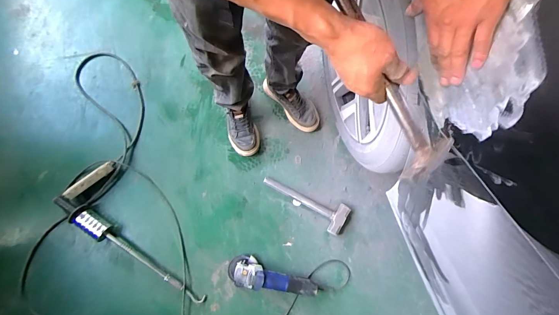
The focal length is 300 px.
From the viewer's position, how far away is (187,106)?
117.1 cm

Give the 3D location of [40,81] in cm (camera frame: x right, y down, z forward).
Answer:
(-89.5, -28.2, 112.9)

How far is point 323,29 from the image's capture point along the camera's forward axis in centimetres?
32.6

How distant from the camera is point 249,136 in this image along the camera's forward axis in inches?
42.67

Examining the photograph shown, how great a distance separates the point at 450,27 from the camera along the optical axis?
1.207ft

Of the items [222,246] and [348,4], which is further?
[222,246]

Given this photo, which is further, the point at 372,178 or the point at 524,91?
the point at 372,178

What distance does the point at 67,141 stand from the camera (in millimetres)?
1083

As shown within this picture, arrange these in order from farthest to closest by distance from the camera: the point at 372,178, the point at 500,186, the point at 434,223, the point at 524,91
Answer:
the point at 372,178 → the point at 434,223 → the point at 500,186 → the point at 524,91

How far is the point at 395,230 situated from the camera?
3.518 feet

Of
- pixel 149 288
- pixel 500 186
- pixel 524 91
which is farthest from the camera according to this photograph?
pixel 149 288

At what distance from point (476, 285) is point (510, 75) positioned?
365 mm

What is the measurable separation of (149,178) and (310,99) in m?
0.661

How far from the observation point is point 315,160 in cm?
113.5

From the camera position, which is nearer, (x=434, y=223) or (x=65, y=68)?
(x=434, y=223)

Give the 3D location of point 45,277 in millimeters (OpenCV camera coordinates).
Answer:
(-711, 365, 921)

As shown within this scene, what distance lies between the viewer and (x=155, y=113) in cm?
114.1

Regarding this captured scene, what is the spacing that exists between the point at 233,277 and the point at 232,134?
484 millimetres

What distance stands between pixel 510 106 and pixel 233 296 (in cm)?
93.3

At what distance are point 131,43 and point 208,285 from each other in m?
0.960

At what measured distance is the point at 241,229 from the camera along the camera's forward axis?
1.061 metres

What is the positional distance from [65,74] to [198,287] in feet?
3.075

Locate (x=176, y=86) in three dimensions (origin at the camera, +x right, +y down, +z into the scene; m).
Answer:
(-0.407, -0.281, 1.190)
